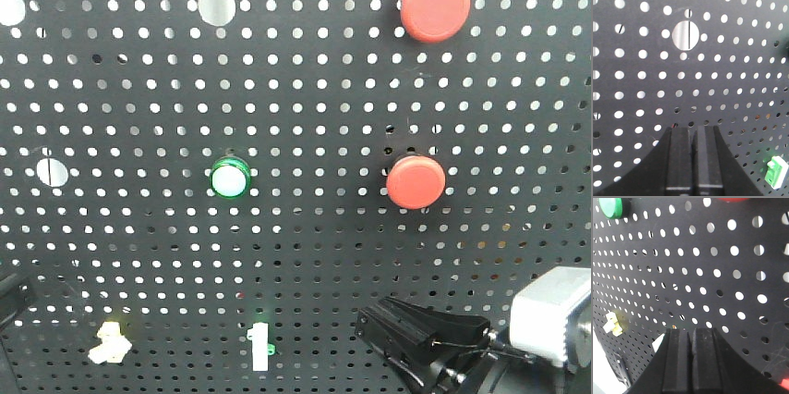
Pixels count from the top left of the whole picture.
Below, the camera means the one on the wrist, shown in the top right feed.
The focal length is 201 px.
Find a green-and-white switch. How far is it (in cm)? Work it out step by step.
Position in the image: (776, 172)
Endpoints: (770, 185), (781, 157)
Apparent span = sqrt((781 - 770)**2 + (185 - 157)**2) = 30 px
Real span ~ 3.9 cm
Depth = focal length * real span / apparent span = 201 * 3.9 / 30 = 26.1 cm
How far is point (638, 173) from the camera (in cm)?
6.9
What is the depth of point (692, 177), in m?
0.075
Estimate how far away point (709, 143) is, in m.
0.093
